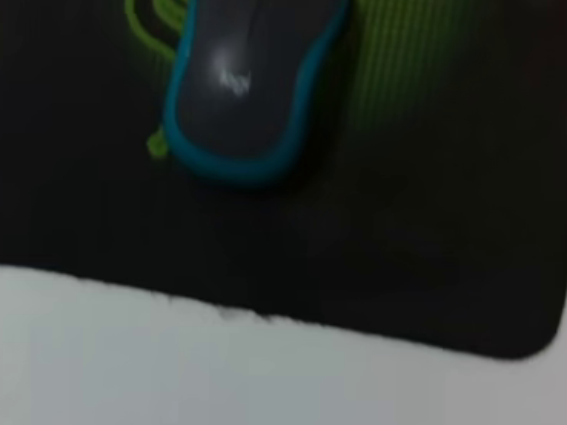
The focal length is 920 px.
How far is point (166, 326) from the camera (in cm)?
38.2
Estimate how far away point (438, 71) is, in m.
0.362
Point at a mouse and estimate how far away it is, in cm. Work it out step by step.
Position in the image: (255, 59)
Opposite edges: (179, 39), (318, 74)
Apparent size = sqrt((318 - 179)^2 + (74 - 39)^2) = 143 px
Physical size: about 5.3 cm
Distance from the camera = focal length * physical size / apparent size = 920 * 5.3 / 143 = 34.1 cm
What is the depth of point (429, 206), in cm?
36.3
